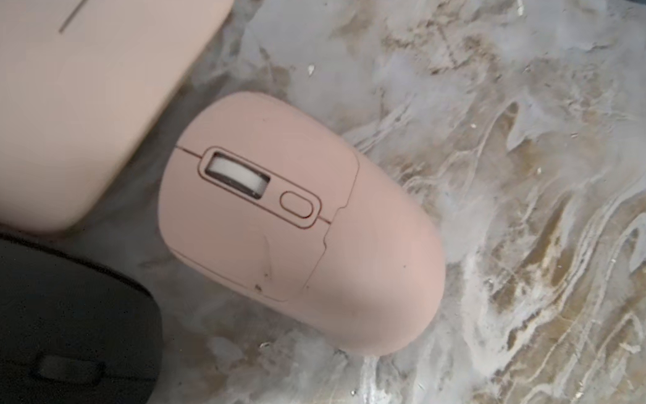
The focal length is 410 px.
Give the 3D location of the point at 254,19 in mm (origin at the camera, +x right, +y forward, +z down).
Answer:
(-25, 162, -62)

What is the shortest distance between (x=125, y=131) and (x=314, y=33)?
3.23 inches

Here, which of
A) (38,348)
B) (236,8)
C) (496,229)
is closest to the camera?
(38,348)

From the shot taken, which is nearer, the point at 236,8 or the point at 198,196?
the point at 198,196

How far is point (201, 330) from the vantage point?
143mm

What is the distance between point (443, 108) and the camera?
18.3 centimetres

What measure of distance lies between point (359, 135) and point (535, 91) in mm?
94

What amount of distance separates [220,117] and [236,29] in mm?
45

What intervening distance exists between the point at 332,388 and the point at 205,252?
0.239 ft

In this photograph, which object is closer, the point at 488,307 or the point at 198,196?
the point at 198,196

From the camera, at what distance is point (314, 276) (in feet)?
0.398

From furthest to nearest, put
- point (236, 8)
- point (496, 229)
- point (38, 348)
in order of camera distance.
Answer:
point (496, 229)
point (236, 8)
point (38, 348)

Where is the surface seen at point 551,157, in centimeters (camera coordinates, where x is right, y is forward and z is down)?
(11.0, 19.9, -1.9)

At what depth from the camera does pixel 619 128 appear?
0.704 feet

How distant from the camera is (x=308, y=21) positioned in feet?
0.553

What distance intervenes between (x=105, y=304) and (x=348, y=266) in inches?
2.82

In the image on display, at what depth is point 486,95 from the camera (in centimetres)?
19.1

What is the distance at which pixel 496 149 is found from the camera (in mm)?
190

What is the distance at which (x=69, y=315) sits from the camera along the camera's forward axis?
0.115 m

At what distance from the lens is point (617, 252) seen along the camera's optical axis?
0.206 metres

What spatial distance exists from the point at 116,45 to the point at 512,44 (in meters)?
0.166

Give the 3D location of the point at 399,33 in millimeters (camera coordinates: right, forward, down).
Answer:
(32, 180, -64)
